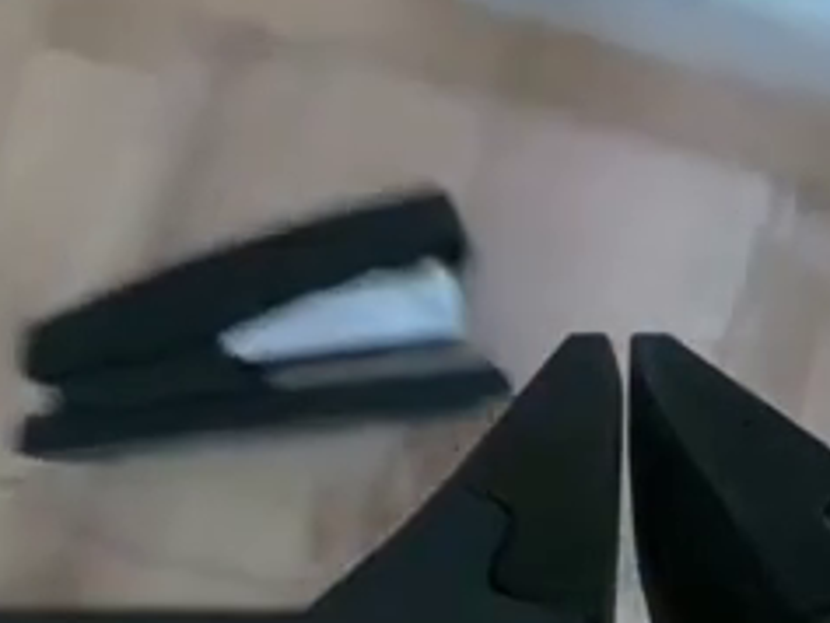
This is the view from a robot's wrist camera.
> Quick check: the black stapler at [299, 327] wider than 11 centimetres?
no
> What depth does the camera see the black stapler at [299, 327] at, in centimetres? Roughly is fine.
about 30 centimetres
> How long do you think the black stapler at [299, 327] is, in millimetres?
about 110 millimetres
